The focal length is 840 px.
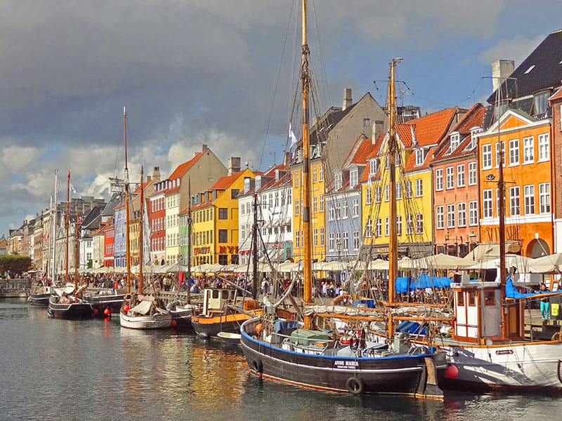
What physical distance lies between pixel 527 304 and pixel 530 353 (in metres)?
8.37

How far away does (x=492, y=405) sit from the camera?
103 feet

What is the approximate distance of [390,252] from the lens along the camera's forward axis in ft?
130

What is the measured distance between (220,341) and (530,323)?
79.1ft

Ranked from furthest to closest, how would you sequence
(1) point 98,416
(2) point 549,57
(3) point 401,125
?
(3) point 401,125, (2) point 549,57, (1) point 98,416

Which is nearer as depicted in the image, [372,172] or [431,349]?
[431,349]

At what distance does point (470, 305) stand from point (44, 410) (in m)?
17.7

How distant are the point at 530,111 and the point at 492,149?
12.6 ft

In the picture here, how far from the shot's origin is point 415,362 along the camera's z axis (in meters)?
31.9

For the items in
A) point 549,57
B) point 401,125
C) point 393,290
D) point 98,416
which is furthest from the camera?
point 401,125

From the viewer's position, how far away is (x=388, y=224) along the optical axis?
249ft

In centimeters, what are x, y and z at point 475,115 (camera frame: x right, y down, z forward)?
(1618, -790, 7012)

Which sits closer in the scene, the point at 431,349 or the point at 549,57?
the point at 431,349

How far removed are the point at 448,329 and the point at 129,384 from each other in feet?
48.8

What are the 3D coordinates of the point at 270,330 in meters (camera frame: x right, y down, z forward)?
(-0.50, 5.54, 39.06)

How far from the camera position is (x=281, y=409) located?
31.8 metres

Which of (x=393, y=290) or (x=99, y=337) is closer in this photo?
(x=393, y=290)

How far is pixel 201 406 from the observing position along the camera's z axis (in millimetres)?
33062

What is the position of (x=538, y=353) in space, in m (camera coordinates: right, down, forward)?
(9.88, 5.49, 32.44)

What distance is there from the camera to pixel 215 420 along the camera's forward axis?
99.5 ft

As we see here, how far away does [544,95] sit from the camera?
197 ft

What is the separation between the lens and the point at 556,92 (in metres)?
57.1

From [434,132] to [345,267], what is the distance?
23321mm
